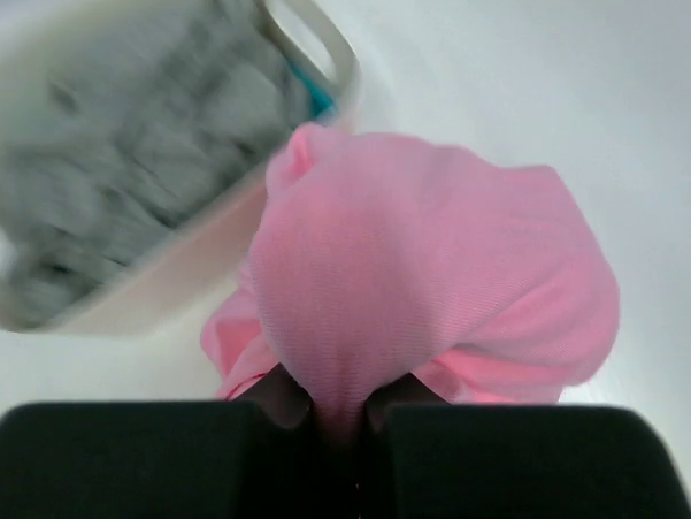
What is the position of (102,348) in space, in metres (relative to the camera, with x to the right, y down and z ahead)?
(-0.205, 0.075, 0.376)

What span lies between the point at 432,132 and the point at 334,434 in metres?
0.368

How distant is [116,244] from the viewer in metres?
0.295

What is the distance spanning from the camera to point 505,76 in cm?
42.1

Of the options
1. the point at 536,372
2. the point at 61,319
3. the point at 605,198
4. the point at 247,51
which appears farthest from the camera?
the point at 605,198

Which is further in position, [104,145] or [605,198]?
[605,198]

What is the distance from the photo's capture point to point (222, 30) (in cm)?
33.1

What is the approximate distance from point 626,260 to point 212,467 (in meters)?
0.409

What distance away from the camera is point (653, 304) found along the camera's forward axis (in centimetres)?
35.6

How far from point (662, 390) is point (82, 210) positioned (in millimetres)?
436

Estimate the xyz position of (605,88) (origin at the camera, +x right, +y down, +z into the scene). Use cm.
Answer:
(24.1, -15.9, 41.2)

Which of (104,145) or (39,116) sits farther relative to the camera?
(39,116)

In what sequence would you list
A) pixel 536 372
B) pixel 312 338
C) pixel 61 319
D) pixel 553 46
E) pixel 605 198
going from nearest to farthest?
pixel 312 338, pixel 536 372, pixel 61 319, pixel 605 198, pixel 553 46

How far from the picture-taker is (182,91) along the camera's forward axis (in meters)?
0.300

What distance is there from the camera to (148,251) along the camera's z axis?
29.7 cm

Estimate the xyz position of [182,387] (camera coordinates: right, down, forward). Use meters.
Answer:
(-0.133, 0.104, 0.363)

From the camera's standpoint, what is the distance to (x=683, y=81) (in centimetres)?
40.9

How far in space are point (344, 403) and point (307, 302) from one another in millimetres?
20

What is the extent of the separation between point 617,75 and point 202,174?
38.5 cm

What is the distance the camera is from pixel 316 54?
1.206 ft

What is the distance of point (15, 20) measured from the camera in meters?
0.480

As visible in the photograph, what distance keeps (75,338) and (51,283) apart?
114mm

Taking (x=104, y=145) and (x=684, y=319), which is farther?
(x=684, y=319)
